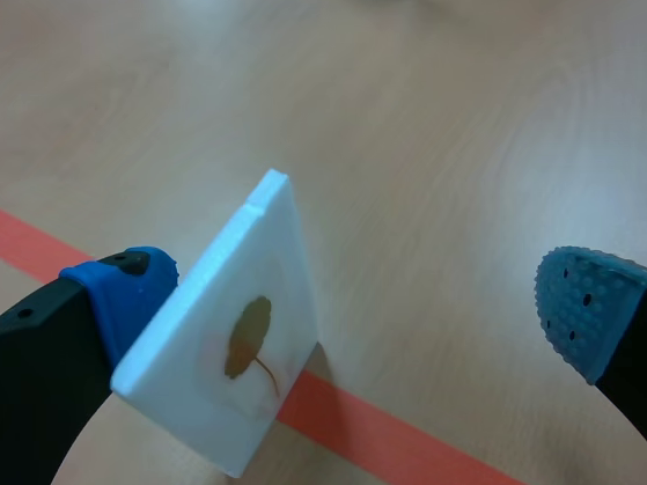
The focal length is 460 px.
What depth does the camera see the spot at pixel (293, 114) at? Roughly 249 mm.
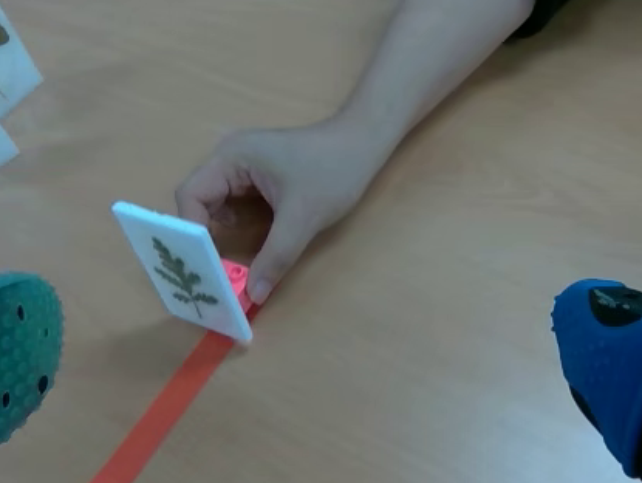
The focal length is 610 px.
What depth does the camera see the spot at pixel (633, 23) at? Roughly 506 mm.
